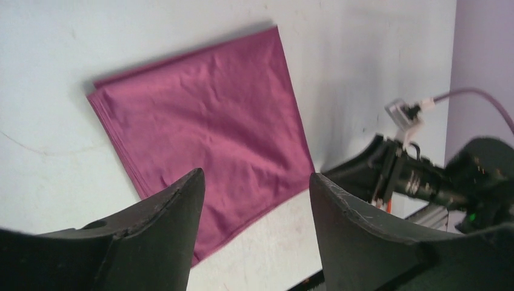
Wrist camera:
Operator: In the photo, does the fabric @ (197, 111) appear to the left of the hand?
Robot: yes
Operator: Project the fingertip-to-fabric vector onto the approach axis: how long is it, in cm? A rough figure will do.
Robot: 15 centimetres
